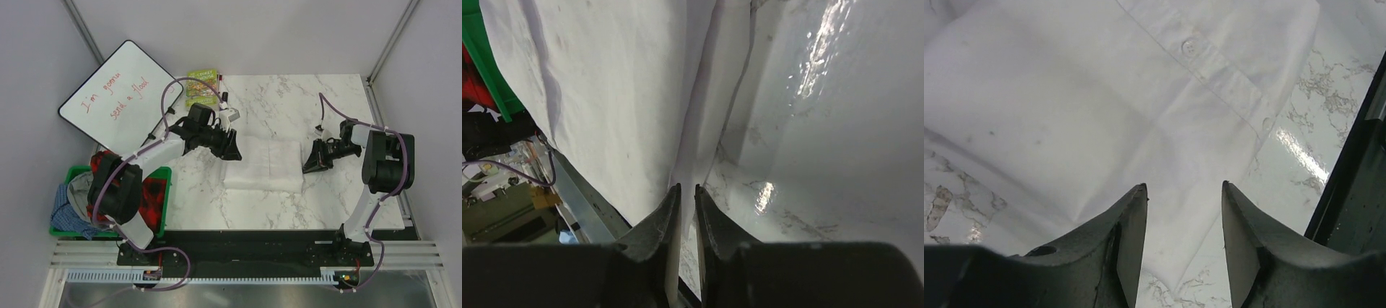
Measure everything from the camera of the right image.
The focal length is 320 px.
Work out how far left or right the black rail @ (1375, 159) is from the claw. right: 247 millimetres
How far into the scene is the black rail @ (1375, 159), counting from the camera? around 406 millimetres
